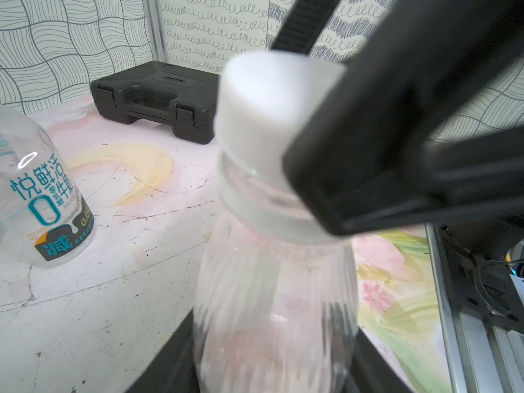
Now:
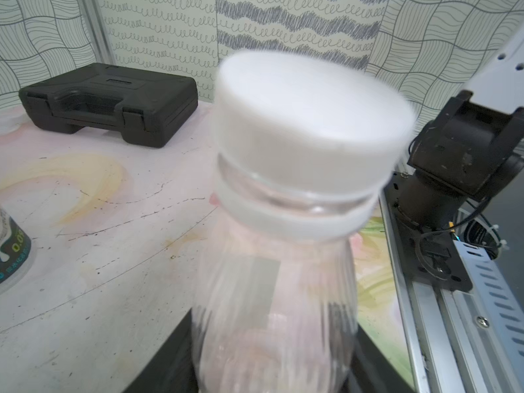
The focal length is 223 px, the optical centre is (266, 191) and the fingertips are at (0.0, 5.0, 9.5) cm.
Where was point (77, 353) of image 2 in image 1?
[127, 326]
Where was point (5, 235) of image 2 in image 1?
[77, 210]
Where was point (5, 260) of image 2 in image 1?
[75, 232]
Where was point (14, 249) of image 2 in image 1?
[82, 224]
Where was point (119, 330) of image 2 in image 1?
[164, 311]
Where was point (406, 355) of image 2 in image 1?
[450, 391]
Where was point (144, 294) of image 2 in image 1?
[186, 281]
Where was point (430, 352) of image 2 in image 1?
[478, 392]
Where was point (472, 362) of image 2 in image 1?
out of view
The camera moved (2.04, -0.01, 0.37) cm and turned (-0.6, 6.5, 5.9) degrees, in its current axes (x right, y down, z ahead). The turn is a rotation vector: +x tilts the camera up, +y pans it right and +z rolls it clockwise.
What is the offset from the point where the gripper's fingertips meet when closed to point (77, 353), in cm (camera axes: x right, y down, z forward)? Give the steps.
In image 1: (127, 326)
Lens distortion: small
Without the rotation = (127, 326) rotated by (0.6, -6.5, -5.9) degrees = (106, 349)
Shift in x = 106 − 77 = 29 px
Pixels from centre = 106 − 266 = -160 px
Depth = (focal length × move right − pixels from centre × move ahead) / shift = (223 × 2.04 − (-160) × 0.37) / 29 = (454.92 − (-59.2)) / 29 = 514.12 / 29 = 17.7 cm
Right of the camera ≈ -15.1 cm
Down from the camera ≈ 12.2 cm
From the fingertips = (right, down, depth) − fingertips = (-15.1, 12.2, 17.7) − (0.0, 5.0, 9.5) = (-15.1, 7.2, 8.2) cm
Between the fingers? no
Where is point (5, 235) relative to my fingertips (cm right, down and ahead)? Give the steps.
In image 1: (77, 210)
Lens distortion: small
Without the rotation = (77, 210) rotated by (0.6, -6.5, -5.9) degrees = (32, 233)
Shift in x = 32 − 5 = 27 px
Pixels from centre = 32 − 266 = -234 px
Depth = (focal length × move right − pixels from centre × move ahead) / shift = (223 × 2.04 − (-234) × 0.37) / 27 = (454.92 − (-86.58)) / 27 = 541.5 / 27 = 20.1 cm
Right of the camera ≈ -23.7 cm
Down from the camera ≈ 3.8 cm
From the fingertips = (right, down, depth) − fingertips = (-23.7, 3.8, 20.1) − (0.0, 5.0, 9.5) = (-23.7, -1.2, 10.6) cm
Between the fingers? no
